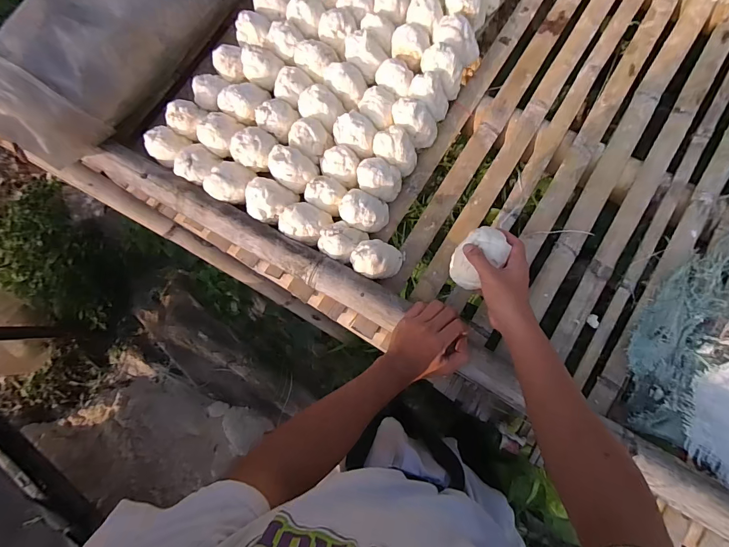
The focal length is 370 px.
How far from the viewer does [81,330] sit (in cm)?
132.1

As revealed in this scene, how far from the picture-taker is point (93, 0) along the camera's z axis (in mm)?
604

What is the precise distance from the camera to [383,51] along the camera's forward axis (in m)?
0.707

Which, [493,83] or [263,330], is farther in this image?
[263,330]

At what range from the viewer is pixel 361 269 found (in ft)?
2.012

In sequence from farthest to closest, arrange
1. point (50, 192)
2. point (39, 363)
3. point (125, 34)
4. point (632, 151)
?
point (50, 192)
point (39, 363)
point (632, 151)
point (125, 34)

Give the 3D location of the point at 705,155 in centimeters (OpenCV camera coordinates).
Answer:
(62.9, -21.7, 69.0)

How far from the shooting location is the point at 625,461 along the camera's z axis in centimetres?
36.5

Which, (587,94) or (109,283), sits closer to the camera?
(587,94)

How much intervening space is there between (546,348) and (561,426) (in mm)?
88

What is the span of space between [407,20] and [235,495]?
2.640ft

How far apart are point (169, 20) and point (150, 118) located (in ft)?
0.619

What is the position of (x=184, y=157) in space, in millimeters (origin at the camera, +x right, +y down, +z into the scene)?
(-314, -202, 651)

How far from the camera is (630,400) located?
60.7 cm

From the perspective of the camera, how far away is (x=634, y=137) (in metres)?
0.706

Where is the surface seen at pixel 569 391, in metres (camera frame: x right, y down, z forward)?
(0.232, 0.133, 0.423)

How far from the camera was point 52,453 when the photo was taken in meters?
1.248

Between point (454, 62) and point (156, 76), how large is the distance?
0.548 metres

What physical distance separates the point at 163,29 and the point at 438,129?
522mm

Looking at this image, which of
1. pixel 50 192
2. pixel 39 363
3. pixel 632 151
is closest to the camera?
pixel 632 151

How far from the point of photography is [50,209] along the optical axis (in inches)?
54.23

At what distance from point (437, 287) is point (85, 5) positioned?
2.435 ft

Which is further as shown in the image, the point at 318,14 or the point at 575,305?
the point at 318,14
